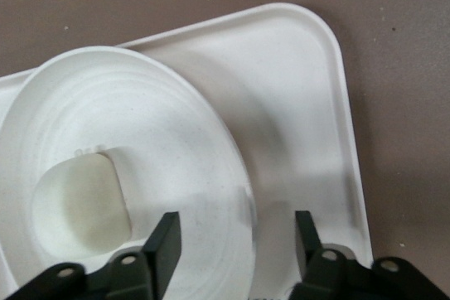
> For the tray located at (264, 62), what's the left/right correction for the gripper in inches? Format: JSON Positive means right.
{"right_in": 0.6}
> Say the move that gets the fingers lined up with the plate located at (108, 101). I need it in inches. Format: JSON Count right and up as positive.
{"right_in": -3.4, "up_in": 2.3}
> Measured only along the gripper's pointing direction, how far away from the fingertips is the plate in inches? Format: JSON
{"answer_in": 2.1}
